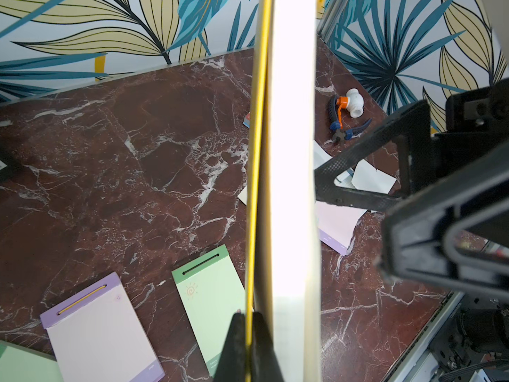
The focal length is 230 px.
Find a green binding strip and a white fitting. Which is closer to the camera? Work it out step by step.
Green binding strip: at (217, 254), depth ≈ 38.0 cm
White fitting: at (354, 108), depth ≈ 59.5 cm
Compare the depths: 38.0 < 59.5
Closer to the camera: green binding strip
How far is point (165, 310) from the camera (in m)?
0.347
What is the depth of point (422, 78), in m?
0.618
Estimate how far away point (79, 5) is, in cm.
39.4
